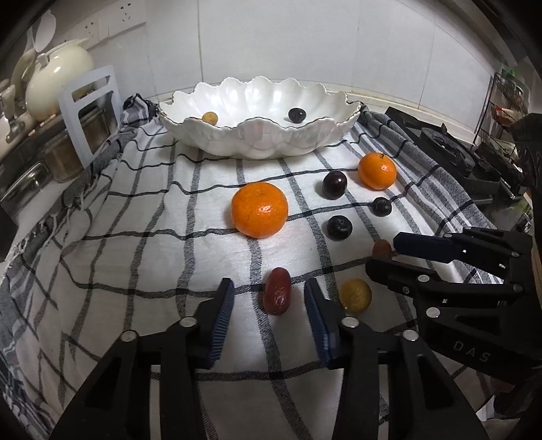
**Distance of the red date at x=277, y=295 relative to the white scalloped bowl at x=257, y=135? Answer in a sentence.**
Between the white scalloped bowl at x=257, y=135 and the red date at x=277, y=295, the distance is 0.136 m.

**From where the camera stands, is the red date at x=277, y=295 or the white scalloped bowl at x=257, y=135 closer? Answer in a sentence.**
Checking the red date at x=277, y=295 against the white scalloped bowl at x=257, y=135, the one with less depth is the red date.

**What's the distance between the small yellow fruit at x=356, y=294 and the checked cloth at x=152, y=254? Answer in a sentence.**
Taking depth into account, the small yellow fruit at x=356, y=294 and the checked cloth at x=152, y=254 are 0.155 m apart.

